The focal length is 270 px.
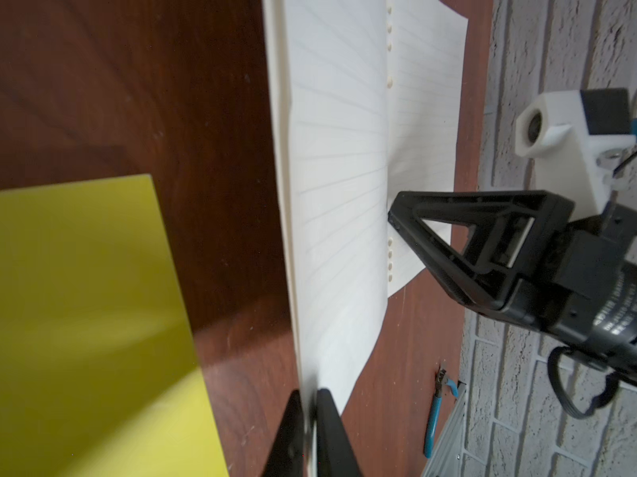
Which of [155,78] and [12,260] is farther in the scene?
[155,78]

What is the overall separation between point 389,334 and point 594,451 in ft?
1.570

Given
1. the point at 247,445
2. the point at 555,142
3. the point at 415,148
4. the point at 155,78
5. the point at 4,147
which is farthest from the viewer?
the point at 415,148

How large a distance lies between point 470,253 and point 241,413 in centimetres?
15.7

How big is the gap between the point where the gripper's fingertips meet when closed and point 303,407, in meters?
0.015

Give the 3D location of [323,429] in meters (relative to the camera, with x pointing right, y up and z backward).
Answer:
(0.001, -0.049, -0.072)

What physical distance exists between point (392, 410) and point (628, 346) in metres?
0.192

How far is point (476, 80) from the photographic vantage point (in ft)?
1.131

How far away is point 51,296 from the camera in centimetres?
6.9

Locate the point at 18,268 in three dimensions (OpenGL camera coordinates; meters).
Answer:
(-0.073, -0.007, -0.064)

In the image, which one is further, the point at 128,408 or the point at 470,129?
the point at 470,129

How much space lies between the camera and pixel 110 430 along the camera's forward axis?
0.274 ft

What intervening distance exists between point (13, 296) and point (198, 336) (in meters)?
0.055

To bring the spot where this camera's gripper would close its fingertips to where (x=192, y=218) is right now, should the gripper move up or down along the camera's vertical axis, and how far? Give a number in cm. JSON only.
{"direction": "up", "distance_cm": 5.9}

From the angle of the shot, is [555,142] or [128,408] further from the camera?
[555,142]

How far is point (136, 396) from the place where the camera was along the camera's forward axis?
88 mm

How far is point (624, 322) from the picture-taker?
0.450 feet

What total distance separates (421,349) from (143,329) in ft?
0.984

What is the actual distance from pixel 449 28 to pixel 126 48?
267 mm

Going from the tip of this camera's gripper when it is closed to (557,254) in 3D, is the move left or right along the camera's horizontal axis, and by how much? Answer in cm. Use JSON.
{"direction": "right", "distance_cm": 12.2}

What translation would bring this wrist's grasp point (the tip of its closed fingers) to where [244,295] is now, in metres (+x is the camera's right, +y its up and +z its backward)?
(-0.031, 0.028, -0.024)

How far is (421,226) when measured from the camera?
175mm

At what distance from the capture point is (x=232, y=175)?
0.107m

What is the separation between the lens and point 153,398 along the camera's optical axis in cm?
9.2

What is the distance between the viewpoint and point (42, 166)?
6.7 centimetres

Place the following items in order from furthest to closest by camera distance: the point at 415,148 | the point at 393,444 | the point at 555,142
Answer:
the point at 393,444
the point at 415,148
the point at 555,142

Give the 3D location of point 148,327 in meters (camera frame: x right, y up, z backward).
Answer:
(-0.057, -0.028, -0.088)
